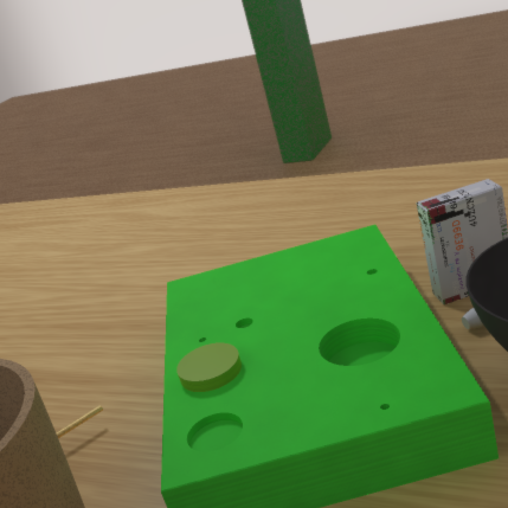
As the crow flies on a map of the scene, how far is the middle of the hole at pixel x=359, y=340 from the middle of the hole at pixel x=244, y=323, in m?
0.08

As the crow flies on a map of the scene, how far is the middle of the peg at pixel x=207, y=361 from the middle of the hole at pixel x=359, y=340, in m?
0.08

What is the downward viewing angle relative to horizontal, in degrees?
25

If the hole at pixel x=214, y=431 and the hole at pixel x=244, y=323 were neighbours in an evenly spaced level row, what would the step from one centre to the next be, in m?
0.10

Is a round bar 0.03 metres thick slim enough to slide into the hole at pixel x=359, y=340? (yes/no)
yes

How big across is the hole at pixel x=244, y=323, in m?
0.01

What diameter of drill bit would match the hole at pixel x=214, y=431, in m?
0.03

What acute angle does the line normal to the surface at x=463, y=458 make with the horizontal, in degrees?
0

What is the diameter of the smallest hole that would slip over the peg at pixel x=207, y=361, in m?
0.03

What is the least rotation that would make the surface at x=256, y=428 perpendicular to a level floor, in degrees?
90

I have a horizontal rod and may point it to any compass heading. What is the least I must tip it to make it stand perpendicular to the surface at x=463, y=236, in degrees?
0

